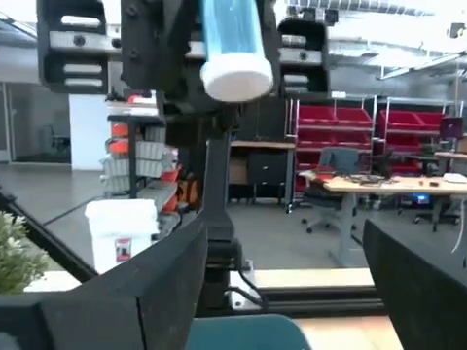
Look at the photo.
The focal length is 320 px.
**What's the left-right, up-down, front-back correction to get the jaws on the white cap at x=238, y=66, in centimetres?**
Expressed in the hand's own frame, the displacement to the white cap at x=238, y=66 is 1.7 cm left, 5.3 cm up and 3.6 cm forward.

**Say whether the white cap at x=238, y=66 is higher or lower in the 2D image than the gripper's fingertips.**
In the 2D image, the white cap at x=238, y=66 appears higher than the gripper's fingertips.

